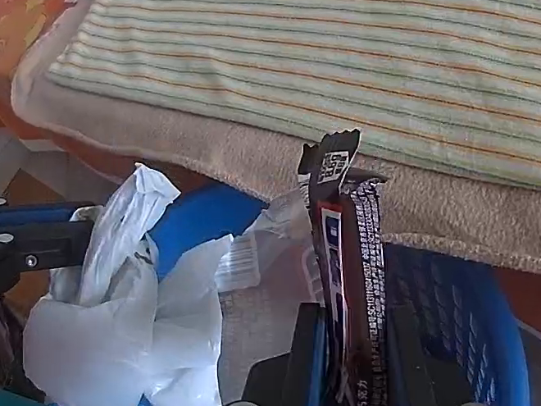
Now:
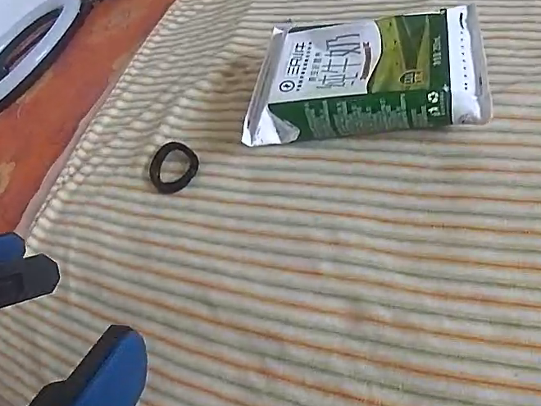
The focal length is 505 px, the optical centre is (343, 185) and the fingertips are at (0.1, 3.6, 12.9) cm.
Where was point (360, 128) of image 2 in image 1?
out of view
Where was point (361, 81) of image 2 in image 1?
out of view
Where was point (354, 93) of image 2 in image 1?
out of view
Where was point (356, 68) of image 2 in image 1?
out of view
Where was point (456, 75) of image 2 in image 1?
out of view
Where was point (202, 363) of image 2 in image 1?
[327, 3]
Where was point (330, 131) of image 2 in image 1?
out of view
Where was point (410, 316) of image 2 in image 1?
out of view
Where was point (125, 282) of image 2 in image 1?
out of view
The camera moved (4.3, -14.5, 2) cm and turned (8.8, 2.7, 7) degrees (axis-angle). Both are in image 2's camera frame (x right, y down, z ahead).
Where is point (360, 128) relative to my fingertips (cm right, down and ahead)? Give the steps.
Same point in image 1: out of view, so can't triangulate
Depth ≈ 28.6 cm
Right of the camera = (x − centre x) × depth ÷ focal length = (360 − 343) × 28.6 ÷ 505 = 1.0 cm
Down from the camera = (y − centre y) × depth ÷ focal length = (128 − 185) × 28.6 ÷ 505 = -3.2 cm
Offset = (right, down, depth) − fingertips = (1.0, -3.2, 28.6) − (0.1, 3.6, 12.9) = (0.9, -6.8, 15.7) cm
Between the fingers? no
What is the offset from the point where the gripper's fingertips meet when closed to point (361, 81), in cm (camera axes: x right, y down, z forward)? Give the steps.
Same point in image 1: out of view, so can't triangulate
Depth ≈ 28.2 cm
Right of the camera = (x − centre x) × depth ÷ focal length = (361 − 343) × 28.2 ÷ 505 = 1.0 cm
Down from the camera = (y − centre y) × depth ÷ focal length = (81 − 185) × 28.2 ÷ 505 = -5.8 cm
Offset = (right, down, depth) − fingertips = (1.0, -5.8, 28.2) − (0.1, 3.6, 12.9) = (0.9, -9.4, 15.3) cm
Between the fingers? no
